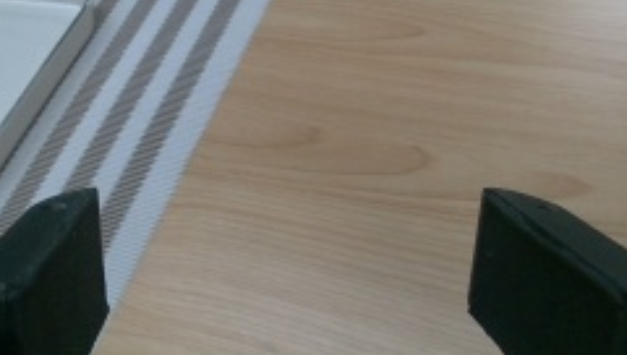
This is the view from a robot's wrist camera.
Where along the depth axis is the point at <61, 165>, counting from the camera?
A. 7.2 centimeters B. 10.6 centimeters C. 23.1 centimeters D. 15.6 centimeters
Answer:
C
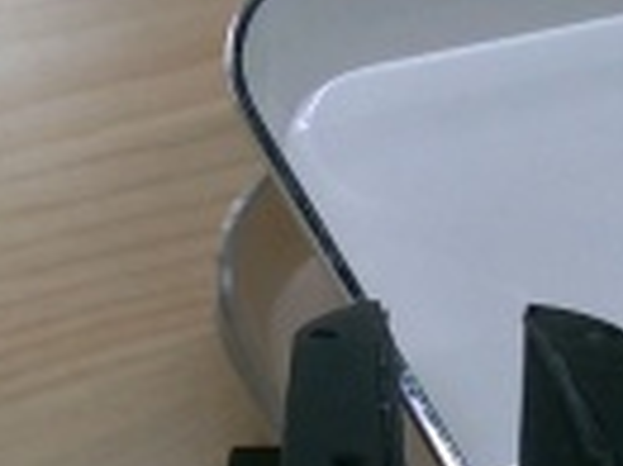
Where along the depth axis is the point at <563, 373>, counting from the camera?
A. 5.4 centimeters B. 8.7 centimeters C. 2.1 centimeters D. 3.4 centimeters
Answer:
B
